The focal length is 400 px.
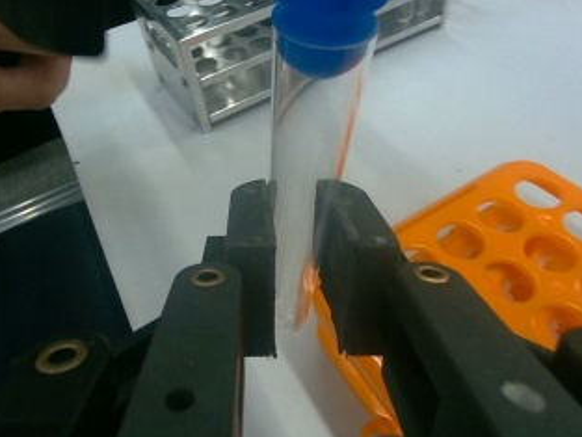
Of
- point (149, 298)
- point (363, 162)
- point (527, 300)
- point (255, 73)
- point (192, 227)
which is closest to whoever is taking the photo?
point (527, 300)

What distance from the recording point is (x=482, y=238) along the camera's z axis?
163 mm

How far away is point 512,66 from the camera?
32.5 centimetres

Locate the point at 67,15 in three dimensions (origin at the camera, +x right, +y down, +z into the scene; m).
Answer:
(-0.056, -0.051, 0.097)

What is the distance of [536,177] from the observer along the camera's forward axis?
182mm

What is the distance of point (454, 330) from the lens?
6.2cm

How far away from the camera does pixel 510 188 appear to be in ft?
0.59

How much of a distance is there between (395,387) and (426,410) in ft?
0.04

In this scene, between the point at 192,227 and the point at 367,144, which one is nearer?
the point at 192,227

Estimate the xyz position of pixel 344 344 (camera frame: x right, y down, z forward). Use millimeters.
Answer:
(11, 27, 88)

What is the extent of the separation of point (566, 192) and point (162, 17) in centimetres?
25.6

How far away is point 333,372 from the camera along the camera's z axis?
18.1 centimetres

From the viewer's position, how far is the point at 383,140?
0.28m

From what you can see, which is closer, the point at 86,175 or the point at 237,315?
the point at 237,315

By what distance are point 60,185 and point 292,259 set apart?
1343 mm

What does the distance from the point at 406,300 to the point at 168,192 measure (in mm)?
218

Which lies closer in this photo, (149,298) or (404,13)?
(149,298)

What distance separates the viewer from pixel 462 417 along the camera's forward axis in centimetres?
5.2

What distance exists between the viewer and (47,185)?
1220 millimetres

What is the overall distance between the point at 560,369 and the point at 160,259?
0.20 metres

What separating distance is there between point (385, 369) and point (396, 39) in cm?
33.3

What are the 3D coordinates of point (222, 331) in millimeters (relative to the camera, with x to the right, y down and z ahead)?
(-10, 17, 60)

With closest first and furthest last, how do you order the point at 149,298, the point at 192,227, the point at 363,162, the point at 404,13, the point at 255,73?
the point at 149,298, the point at 192,227, the point at 363,162, the point at 255,73, the point at 404,13
